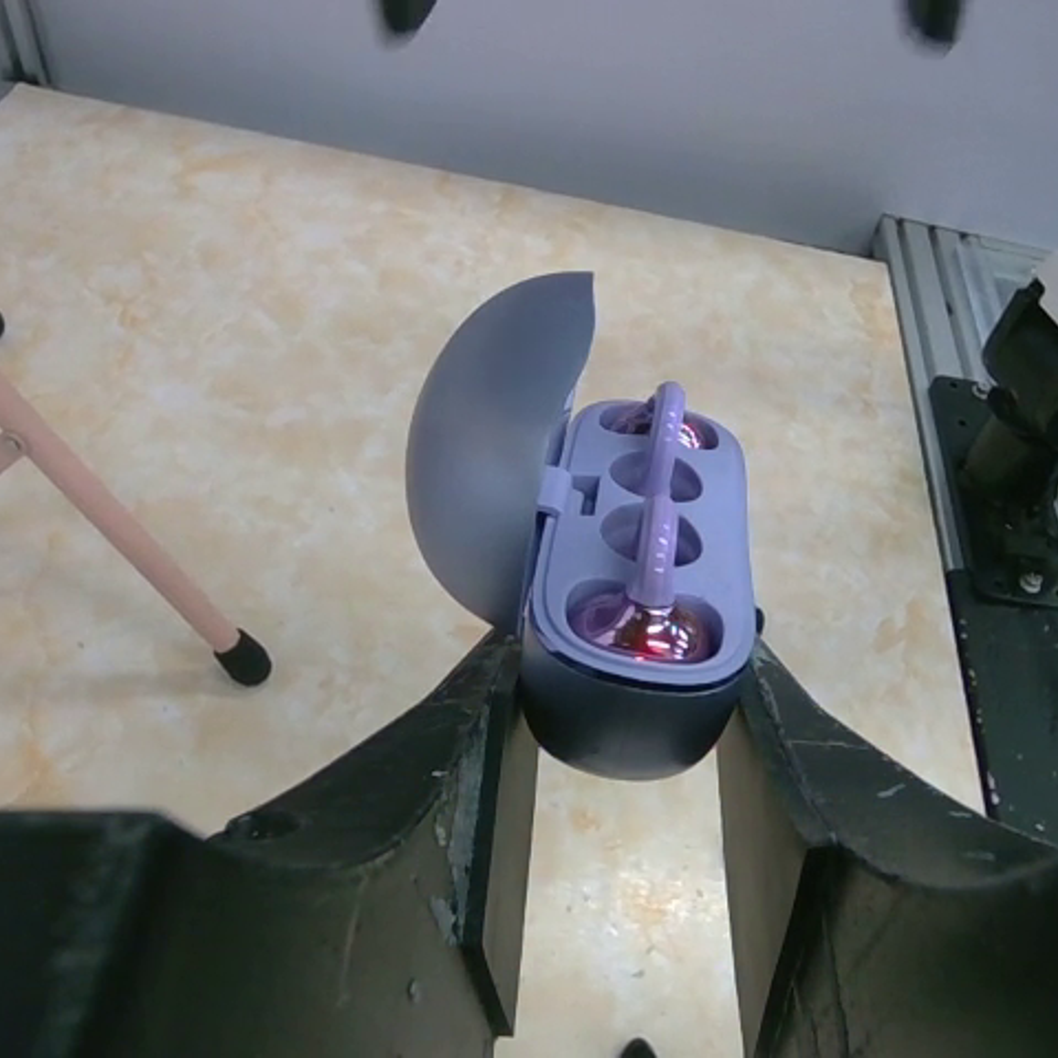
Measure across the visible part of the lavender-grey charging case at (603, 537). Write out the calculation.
Actual size: about 6.0 cm
Opposite edges: (467, 320), (723, 727)
Apparent size = sqrt((723 - 467)^2 + (727 - 320)^2) = 481 px
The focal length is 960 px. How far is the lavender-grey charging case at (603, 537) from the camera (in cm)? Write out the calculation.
Distance from the camera = focal length * actual size / apparent size = 960 * 6.0 / 481 = 12.0 cm
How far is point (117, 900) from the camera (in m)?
0.033
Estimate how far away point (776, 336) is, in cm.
71.1
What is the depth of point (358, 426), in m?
0.576
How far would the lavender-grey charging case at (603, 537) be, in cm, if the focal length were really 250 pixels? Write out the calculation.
Distance from the camera = focal length * actual size / apparent size = 250 * 6.0 / 481 = 3.1 cm
